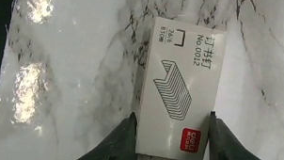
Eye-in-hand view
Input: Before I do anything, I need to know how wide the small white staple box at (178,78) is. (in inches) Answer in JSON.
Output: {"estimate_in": 1.1}
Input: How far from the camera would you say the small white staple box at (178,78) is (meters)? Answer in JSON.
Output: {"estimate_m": 0.145}
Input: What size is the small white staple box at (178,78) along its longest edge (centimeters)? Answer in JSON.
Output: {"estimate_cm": 5.3}
